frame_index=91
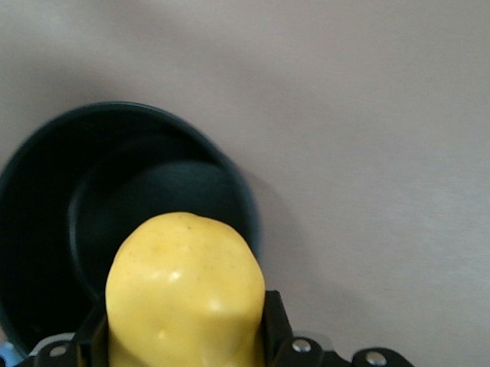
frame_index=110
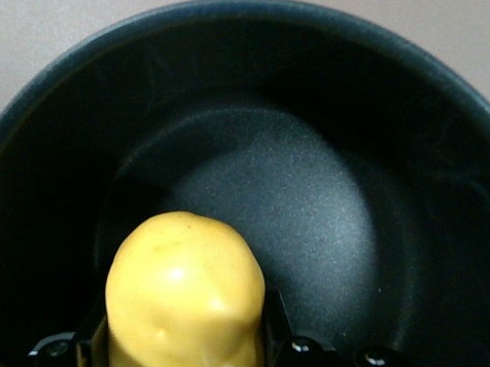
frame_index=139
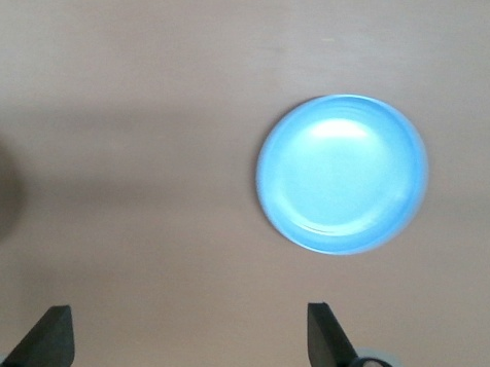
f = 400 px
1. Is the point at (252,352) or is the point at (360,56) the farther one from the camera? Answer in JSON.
{"value": "point at (252,352)"}
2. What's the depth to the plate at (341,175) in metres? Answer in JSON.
{"value_m": 0.504}
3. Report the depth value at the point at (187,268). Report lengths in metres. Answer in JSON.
{"value_m": 0.531}
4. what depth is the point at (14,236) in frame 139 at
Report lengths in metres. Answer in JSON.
{"value_m": 0.510}
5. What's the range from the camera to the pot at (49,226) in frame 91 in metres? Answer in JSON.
{"value_m": 0.285}
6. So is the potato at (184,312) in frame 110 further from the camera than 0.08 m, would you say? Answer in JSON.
{"value": true}
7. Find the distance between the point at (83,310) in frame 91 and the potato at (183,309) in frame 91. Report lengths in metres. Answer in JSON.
{"value_m": 0.201}
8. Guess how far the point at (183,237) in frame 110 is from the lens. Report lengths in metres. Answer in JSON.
{"value_m": 0.133}
